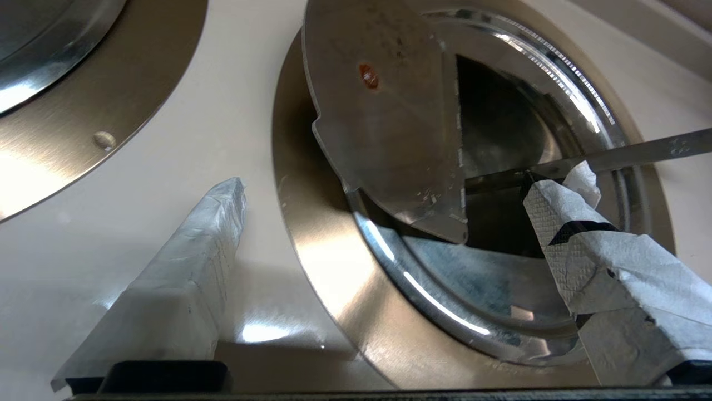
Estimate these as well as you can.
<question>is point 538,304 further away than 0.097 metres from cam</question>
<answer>yes</answer>
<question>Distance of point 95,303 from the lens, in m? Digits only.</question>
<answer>0.122</answer>
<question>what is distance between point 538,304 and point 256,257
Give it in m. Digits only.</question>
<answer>0.144</answer>
